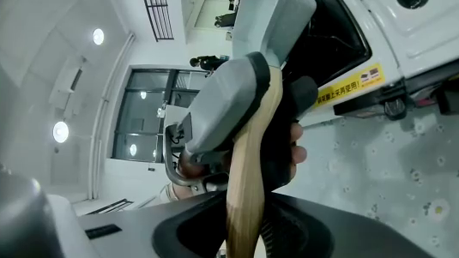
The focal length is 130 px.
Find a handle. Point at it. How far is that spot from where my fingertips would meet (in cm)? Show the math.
Where the fingertips would meet: at (240, 188), depth ~ 10.7 cm
Handle: at (250, 168), depth ~ 8.3 cm
Forward = object depth - fingertip depth = 8.3 - 10.7 = -2.4 cm
Right of the fingertips ~ 0.8 cm
Down from the fingertips ~ -2.6 cm
Straight-line distance = sqrt(forward**2 + right**2 + down**2) = sqrt((-2.4)**2 + 0.8**2 + (-2.6)**2) = 3.6 cm
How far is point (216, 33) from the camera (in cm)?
350.4
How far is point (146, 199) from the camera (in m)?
2.411
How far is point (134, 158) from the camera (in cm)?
269.2
